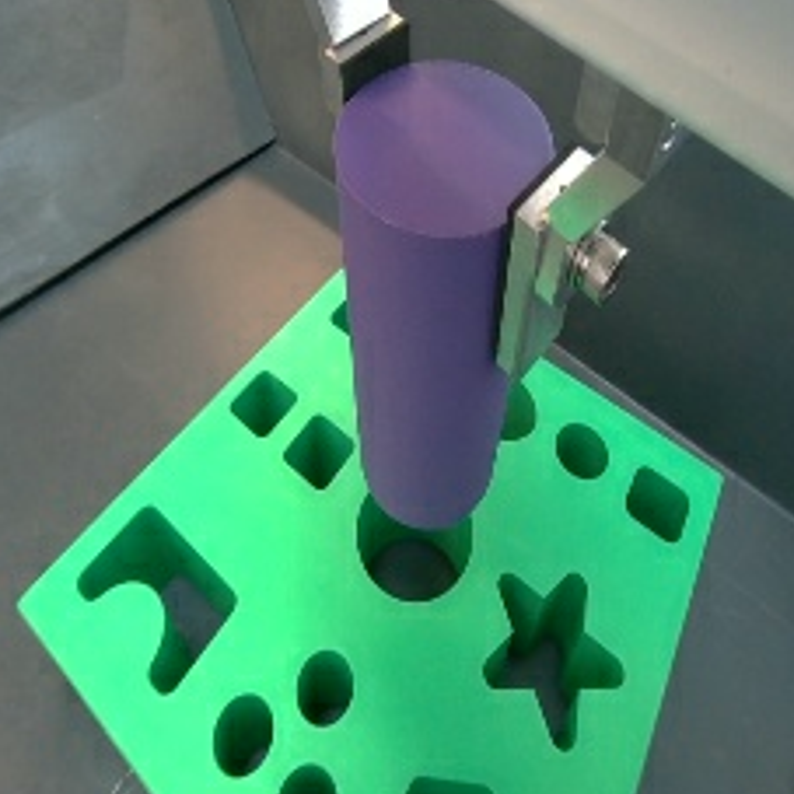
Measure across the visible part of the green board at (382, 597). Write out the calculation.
True size: about 23.8 cm
Edge pixels: (125, 490), (654, 711)
Apparent size = sqrt((654 - 125)^2 + (711 - 490)^2) = 573 px
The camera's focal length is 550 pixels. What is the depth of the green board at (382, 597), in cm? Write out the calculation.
Distance from the camera = focal length * true size / apparent size = 550 * 23.8 / 573 = 22.8 cm
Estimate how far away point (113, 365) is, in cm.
35.8
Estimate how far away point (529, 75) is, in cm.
35.5
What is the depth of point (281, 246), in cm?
42.8
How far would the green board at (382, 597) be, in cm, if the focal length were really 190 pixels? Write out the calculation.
Distance from the camera = focal length * true size / apparent size = 190 * 23.8 / 573 = 7.9 cm
